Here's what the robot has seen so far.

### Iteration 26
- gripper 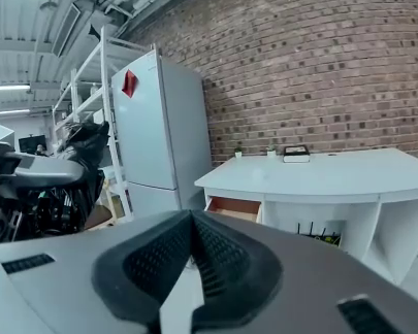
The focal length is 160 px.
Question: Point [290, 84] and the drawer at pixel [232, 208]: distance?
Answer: 95.3 centimeters


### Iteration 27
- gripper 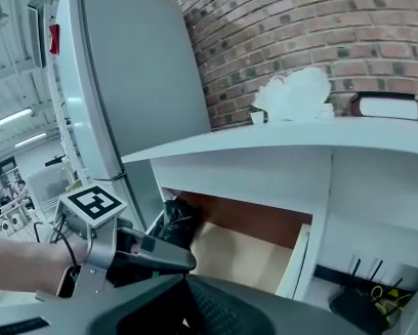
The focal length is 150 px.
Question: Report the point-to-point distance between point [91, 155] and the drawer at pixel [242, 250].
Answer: 59.8 centimeters

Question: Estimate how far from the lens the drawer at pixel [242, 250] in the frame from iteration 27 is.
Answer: 29.4 centimeters

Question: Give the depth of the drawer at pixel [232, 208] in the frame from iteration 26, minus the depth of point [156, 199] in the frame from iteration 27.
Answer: 39.2 centimeters

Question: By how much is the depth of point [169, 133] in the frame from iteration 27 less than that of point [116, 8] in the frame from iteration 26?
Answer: 40.7 centimeters

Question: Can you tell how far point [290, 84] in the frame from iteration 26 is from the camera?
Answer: 97.6 centimeters

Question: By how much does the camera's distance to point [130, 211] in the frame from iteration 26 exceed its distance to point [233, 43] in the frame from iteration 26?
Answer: 22.2 centimeters

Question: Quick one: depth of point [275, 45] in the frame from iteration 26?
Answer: 92.0 centimeters

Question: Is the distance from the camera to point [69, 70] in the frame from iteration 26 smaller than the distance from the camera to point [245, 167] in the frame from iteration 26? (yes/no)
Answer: no

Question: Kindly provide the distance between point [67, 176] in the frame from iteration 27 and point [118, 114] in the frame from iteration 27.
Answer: 127.0 centimeters

